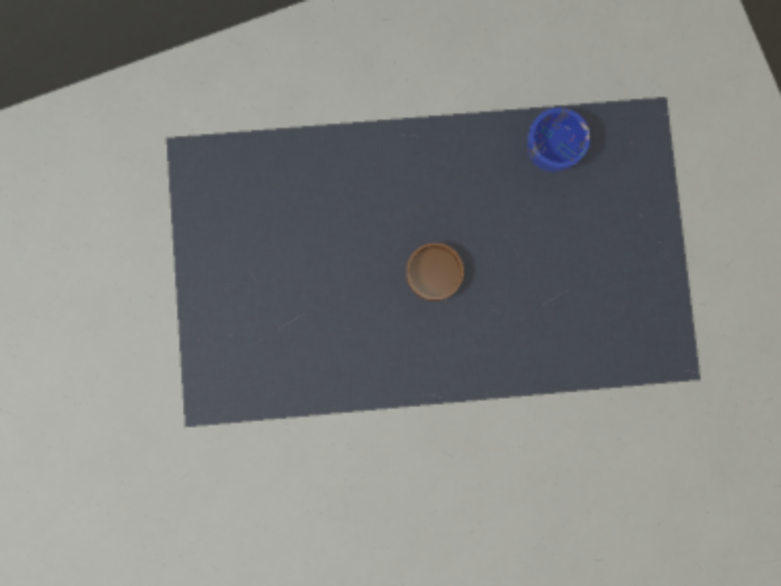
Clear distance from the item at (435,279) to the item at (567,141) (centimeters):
13
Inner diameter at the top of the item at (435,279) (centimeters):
5
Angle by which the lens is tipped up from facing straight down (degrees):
5
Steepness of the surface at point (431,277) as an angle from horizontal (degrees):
0
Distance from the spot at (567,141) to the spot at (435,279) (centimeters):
21
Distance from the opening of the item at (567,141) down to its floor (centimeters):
3
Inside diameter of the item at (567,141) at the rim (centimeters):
5
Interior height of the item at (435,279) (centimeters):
2
